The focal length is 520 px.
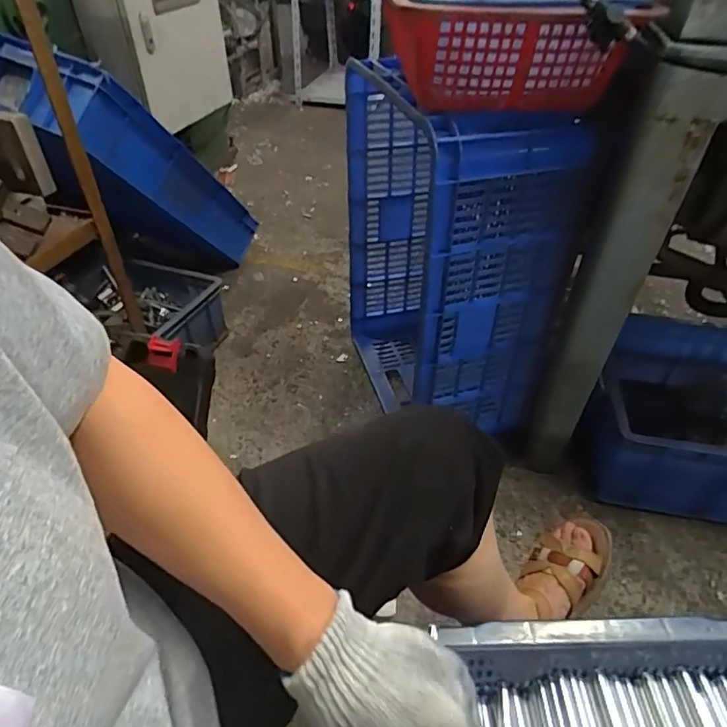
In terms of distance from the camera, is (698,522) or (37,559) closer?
(37,559)

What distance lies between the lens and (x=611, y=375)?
1.17 meters

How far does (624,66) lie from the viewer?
0.59 m

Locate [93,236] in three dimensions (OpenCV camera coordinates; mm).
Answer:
(-418, -197, 810)

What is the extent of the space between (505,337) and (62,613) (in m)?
0.75

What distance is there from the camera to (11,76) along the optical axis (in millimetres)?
997

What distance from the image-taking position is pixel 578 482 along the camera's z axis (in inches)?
37.27

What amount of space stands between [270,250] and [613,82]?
1.20 m

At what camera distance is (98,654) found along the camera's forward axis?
197 mm

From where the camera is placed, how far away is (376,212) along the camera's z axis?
110.4cm

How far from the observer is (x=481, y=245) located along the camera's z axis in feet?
2.33

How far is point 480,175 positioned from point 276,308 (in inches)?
34.94

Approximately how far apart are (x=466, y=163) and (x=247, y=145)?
6.636ft

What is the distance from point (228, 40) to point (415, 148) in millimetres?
1215

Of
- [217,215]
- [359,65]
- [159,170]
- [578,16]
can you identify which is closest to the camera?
[578,16]

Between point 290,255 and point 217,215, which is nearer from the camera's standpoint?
point 217,215

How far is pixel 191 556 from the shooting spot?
30.0cm

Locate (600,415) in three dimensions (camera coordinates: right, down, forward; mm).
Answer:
(422, 93, 931)

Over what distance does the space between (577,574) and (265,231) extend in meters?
1.46

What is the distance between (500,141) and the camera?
0.63 metres

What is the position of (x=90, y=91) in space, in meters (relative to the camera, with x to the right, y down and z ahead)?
(-0.491, -0.489, 0.940)

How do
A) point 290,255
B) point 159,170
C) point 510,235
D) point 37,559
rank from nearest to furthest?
1. point 37,559
2. point 510,235
3. point 159,170
4. point 290,255

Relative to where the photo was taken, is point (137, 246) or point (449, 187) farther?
point (137, 246)
